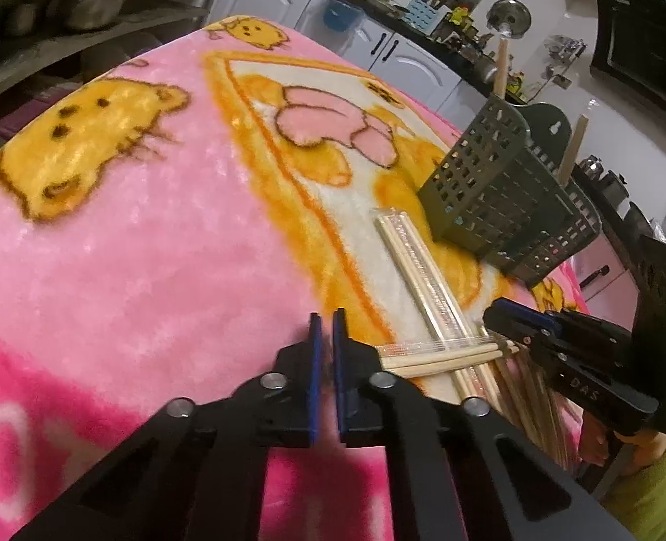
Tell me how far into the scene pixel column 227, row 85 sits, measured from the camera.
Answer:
8.7 in, roughly.
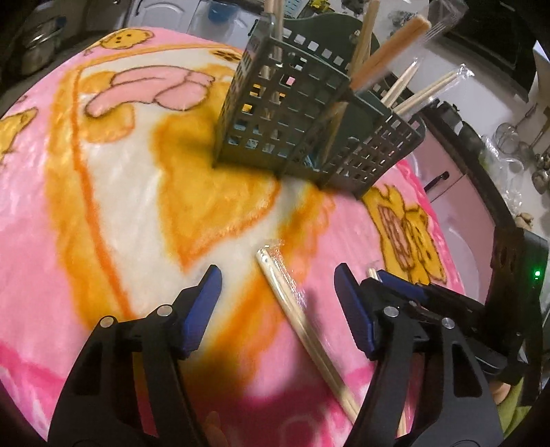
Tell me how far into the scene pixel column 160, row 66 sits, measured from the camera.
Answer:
8.5 in, roughly.
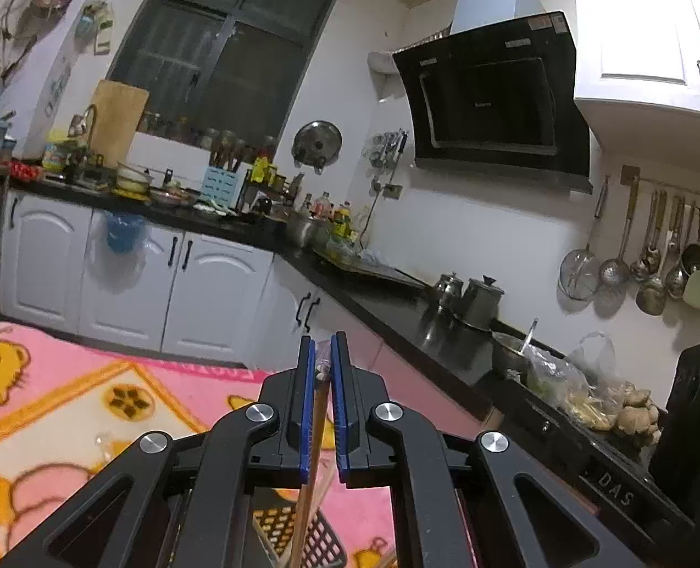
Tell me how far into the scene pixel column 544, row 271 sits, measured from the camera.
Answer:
40.1 in, roughly.
